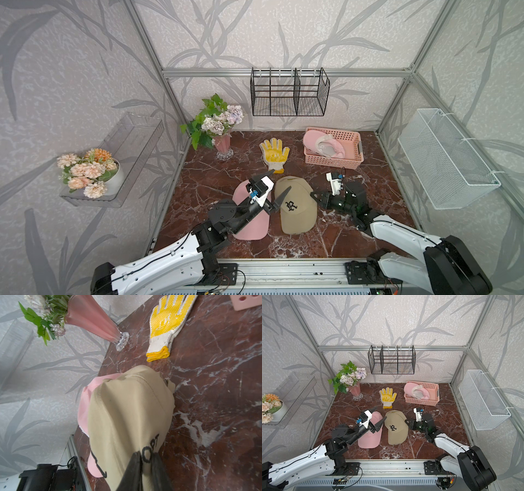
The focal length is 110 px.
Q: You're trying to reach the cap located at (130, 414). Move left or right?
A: left
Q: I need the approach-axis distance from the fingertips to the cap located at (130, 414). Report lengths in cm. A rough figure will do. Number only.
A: 2
